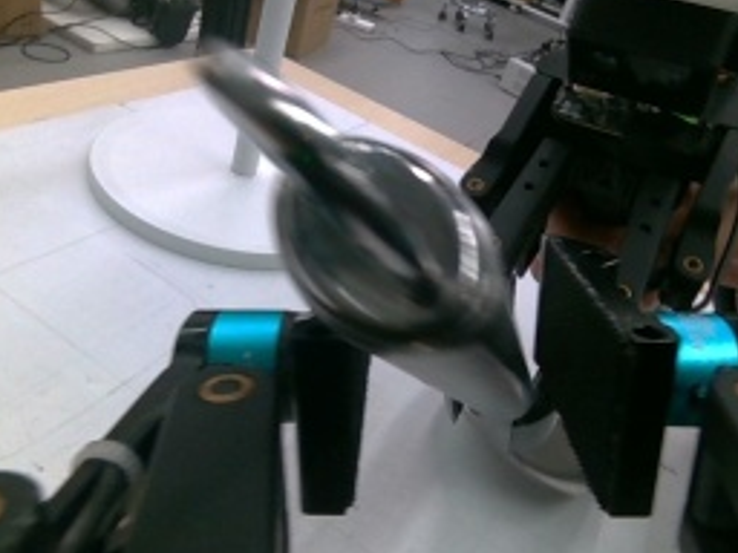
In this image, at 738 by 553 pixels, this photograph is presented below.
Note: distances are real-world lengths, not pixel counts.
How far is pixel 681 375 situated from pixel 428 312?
35mm

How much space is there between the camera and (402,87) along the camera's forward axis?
268.4cm

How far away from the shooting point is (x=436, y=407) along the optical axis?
341 millimetres

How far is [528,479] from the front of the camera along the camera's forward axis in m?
0.318

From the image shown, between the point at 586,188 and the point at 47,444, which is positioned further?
the point at 47,444

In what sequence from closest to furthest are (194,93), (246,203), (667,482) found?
(667,482) → (246,203) → (194,93)

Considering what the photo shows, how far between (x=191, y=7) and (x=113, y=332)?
2239mm

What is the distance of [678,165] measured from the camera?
0.589 ft

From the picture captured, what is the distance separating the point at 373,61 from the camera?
2859mm

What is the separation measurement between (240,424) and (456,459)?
26.7 centimetres

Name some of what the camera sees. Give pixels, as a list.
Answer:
- shiny handle [390,243]

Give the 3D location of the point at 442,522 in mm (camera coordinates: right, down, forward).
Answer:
(34, 112, 285)

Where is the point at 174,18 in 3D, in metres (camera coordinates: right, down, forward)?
(-0.699, -0.932, 2.256)

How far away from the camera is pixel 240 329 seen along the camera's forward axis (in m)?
0.089

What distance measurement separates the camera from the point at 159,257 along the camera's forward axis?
14.89 inches

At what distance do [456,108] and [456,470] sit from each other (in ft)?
8.303

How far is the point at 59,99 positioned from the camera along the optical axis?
0.507 meters

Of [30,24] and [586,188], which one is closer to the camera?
[586,188]
